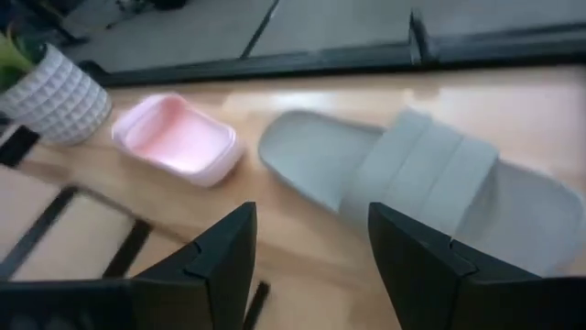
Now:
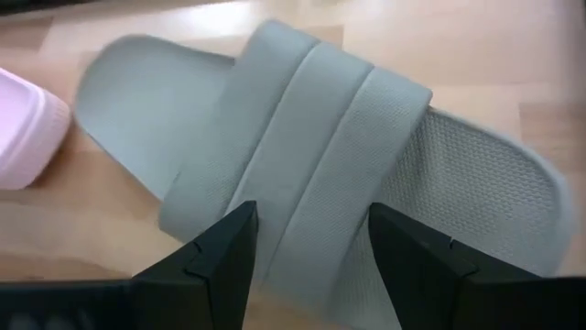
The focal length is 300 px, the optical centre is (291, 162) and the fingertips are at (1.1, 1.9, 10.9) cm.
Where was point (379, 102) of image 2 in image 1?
[469, 155]
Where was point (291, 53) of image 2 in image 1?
[419, 128]
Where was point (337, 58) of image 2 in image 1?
[444, 131]
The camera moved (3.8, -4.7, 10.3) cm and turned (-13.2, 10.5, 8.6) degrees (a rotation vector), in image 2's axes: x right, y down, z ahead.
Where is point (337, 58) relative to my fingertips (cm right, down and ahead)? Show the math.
In image 1: (444, 131)
Lens distortion: small, but the shift is too small to rely on once the turn is undone
Depth by eye ≈ 11.2 cm
Right of the camera = (x - centre x) · depth / focal length = (337 - 291) · 11.2 / 300 = 1.7 cm
Down from the camera = (y - centre y) · depth / focal length = (58 - 162) · 11.2 / 300 = -3.9 cm
From the fingertips = (right, down, depth) - fingertips = (1.7, -3.9, 11.2) - (1.1, 1.9, 10.9) = (0.6, -5.8, 0.3) cm
Between the fingers? no
